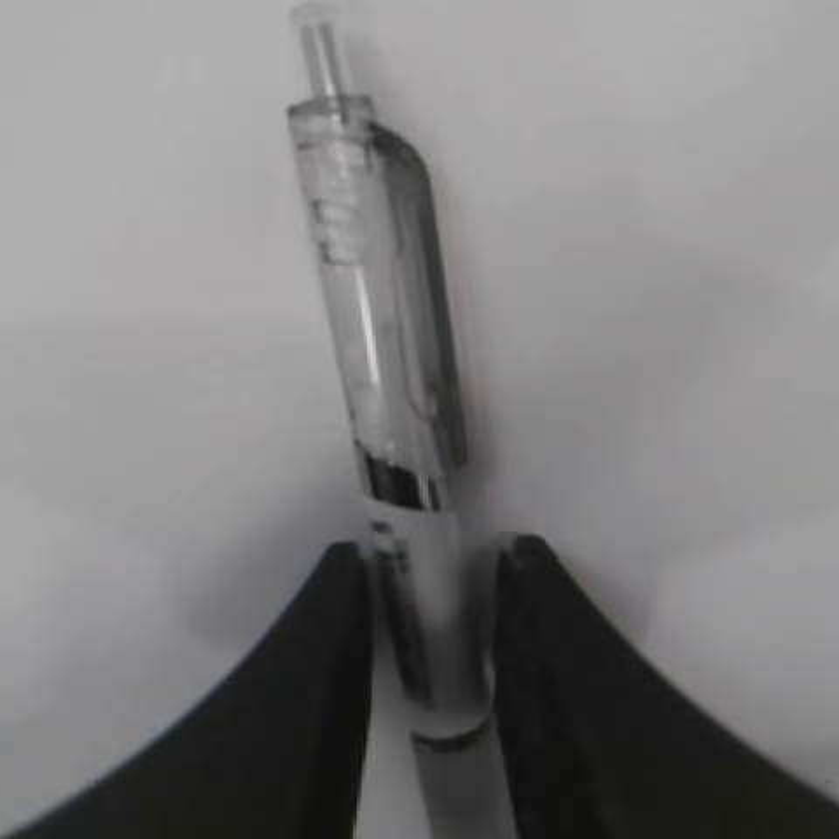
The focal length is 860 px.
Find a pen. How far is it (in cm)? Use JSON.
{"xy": [366, 179], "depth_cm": 10.2}
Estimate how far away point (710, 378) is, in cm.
11.5
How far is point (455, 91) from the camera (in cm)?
11.1
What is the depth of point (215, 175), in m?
0.115
